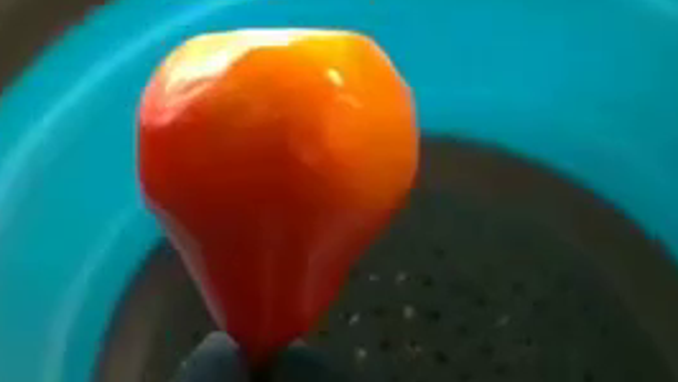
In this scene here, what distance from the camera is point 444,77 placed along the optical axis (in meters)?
0.200

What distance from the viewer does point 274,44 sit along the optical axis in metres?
0.090

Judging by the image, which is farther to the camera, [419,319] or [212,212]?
[419,319]

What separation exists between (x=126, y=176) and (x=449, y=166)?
0.262ft

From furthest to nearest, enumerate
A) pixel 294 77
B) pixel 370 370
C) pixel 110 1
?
pixel 370 370
pixel 110 1
pixel 294 77

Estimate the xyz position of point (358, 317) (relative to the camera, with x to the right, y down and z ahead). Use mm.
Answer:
(4, 30, 198)

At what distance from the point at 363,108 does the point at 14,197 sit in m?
0.096

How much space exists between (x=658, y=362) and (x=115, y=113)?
127mm

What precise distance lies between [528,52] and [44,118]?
0.106 metres

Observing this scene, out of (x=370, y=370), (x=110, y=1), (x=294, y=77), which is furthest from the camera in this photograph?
(x=370, y=370)

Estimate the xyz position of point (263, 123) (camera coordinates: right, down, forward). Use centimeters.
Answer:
(-0.8, -0.7, 8.5)

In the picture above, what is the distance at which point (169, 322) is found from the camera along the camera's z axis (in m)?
0.190

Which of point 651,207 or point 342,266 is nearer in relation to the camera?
point 342,266

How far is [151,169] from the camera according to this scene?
9.0 cm

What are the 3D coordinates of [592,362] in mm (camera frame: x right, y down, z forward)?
(54, 38, 191)

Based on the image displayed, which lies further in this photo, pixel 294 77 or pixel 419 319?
pixel 419 319

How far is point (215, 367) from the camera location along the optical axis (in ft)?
0.291

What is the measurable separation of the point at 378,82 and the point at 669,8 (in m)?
0.103

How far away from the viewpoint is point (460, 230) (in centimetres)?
20.7

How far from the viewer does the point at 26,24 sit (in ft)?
0.505

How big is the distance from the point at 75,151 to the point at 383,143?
97mm

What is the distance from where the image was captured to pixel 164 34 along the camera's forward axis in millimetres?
173

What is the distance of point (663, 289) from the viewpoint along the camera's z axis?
7.60 inches
